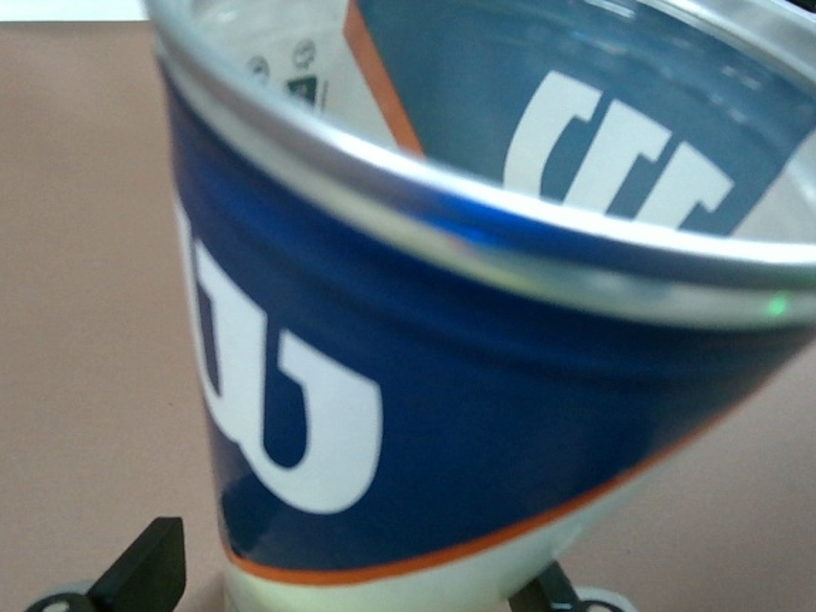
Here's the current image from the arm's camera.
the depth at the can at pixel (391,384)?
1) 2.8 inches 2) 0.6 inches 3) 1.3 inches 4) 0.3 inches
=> 1
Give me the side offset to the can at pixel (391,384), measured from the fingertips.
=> 0.5 inches right
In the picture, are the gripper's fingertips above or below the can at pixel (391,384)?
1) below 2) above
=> 1
